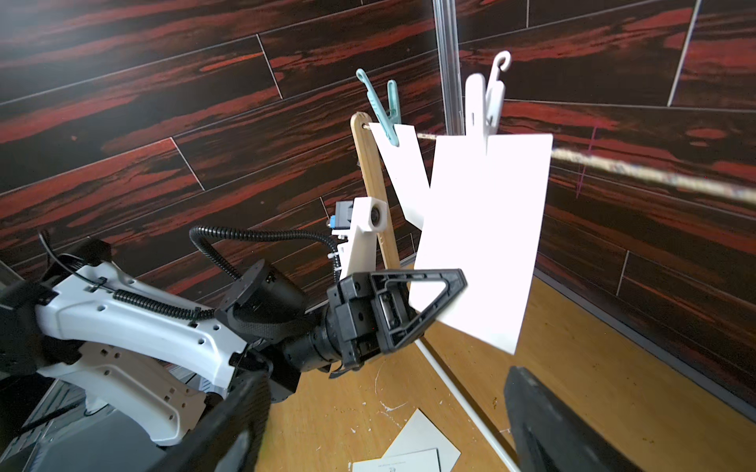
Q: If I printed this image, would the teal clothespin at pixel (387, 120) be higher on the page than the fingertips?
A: yes
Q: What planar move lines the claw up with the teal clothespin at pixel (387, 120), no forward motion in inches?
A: right 0.1, then up 2.5
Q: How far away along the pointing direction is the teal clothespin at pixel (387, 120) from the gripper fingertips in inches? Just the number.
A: 9.5
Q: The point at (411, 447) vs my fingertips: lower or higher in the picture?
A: lower
